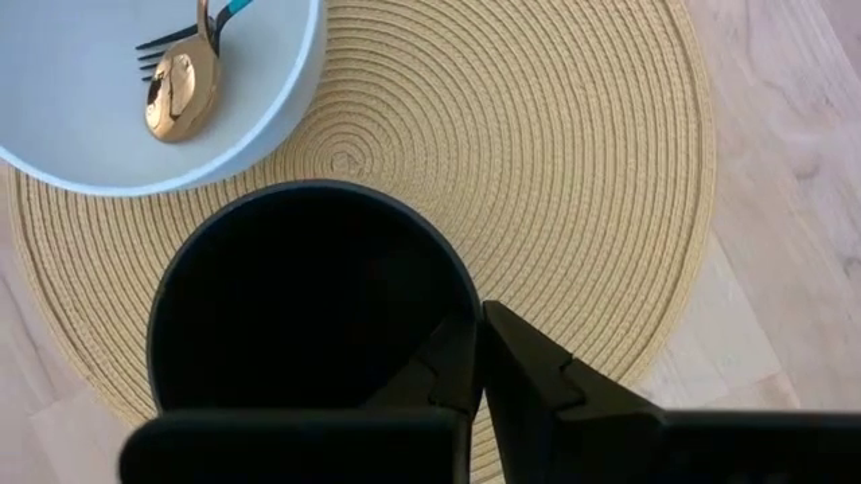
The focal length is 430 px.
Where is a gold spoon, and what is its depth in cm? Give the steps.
Pixel: (183, 85)
Opposite edges: (156, 66), (220, 76)
Size in pixels = √((220 − 156)² + (76 − 66)²) = 65 px
True size ≈ 2.8 cm
Depth = focal length × true size / size in pixels = 430 × 2.8 / 65 = 18.5 cm
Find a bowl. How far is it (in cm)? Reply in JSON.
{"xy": [78, 141], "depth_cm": 18.7}
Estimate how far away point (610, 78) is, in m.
0.214
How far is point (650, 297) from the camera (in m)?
0.213
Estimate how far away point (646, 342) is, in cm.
21.4
